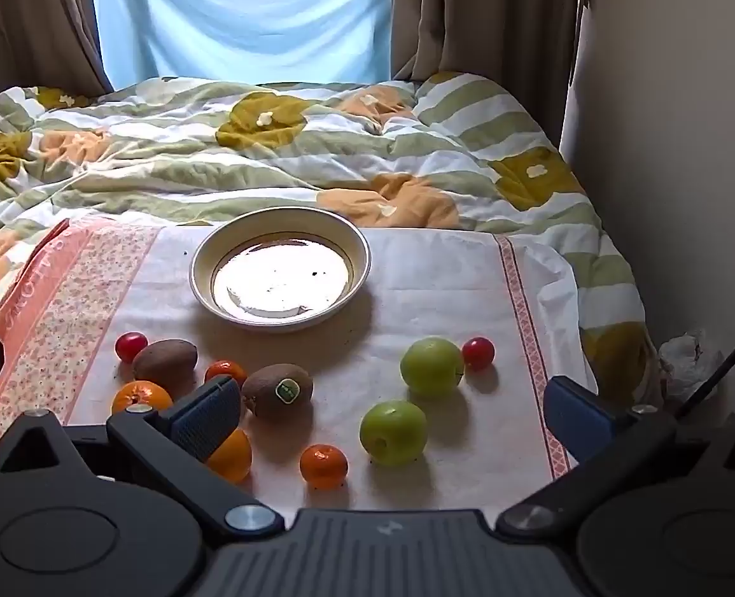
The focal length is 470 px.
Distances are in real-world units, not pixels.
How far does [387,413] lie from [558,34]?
1428mm

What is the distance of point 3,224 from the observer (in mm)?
925

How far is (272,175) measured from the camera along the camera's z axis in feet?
3.335

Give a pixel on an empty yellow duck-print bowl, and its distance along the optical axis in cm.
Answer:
(203,258), 52.1 cm

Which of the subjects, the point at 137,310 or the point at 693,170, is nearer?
the point at 137,310

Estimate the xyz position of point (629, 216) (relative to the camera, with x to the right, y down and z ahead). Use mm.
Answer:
(683, -208, 1096)

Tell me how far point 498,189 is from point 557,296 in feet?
1.796

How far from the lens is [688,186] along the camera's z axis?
830 mm

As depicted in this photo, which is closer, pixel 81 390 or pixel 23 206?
pixel 81 390

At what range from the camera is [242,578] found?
0.047 metres

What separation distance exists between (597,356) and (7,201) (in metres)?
1.382

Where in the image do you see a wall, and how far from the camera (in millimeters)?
(732, 130), 661 millimeters

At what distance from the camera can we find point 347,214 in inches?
35.55

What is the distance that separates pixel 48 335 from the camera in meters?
0.463

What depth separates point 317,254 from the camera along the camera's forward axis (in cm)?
55.8

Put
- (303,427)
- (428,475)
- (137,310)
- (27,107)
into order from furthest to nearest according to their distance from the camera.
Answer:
(27,107) → (137,310) → (303,427) → (428,475)

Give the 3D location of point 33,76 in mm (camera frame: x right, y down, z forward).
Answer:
(-1319, -832, 1356)

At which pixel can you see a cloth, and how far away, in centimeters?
(433, 284), 53.4 centimeters

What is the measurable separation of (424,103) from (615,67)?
1.889 feet

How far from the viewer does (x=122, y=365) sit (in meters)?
0.441
